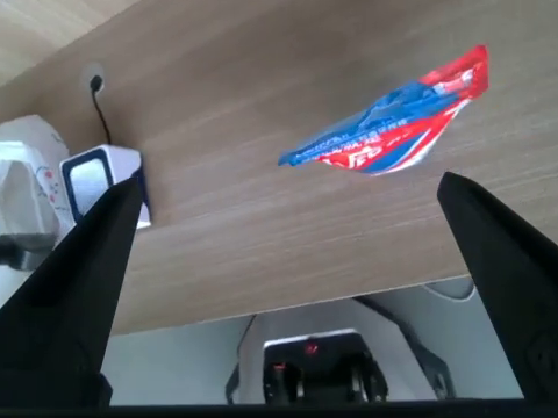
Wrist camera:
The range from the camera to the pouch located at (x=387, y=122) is 11.4 inches.
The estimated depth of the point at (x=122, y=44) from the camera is 21.9 inches.
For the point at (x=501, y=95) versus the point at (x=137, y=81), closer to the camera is the point at (x=501, y=95).
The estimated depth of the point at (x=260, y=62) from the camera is 18.9 inches.
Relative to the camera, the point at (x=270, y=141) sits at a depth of 18.6 inches.
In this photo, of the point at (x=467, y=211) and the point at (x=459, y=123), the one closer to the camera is the point at (x=467, y=211).
